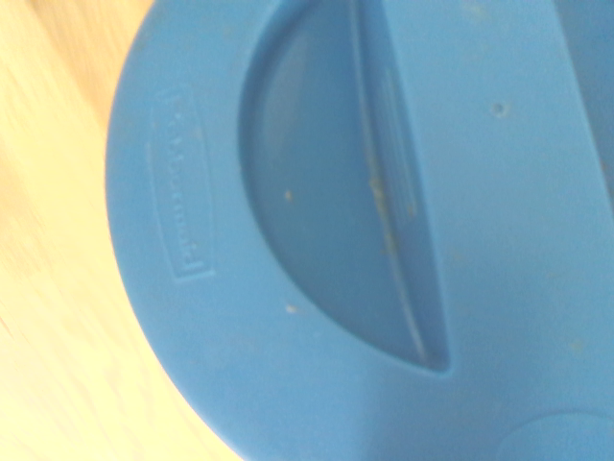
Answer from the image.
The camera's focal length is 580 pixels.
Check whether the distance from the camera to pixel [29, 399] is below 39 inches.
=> Yes.
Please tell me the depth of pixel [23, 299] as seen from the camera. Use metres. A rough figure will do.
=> 0.41 metres.
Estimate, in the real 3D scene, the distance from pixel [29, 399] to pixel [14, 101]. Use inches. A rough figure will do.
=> Approximately 9 inches.
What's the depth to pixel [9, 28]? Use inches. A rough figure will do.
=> About 13 inches.
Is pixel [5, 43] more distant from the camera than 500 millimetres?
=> No.
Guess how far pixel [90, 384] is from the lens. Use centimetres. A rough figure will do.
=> Estimated at 45 centimetres.
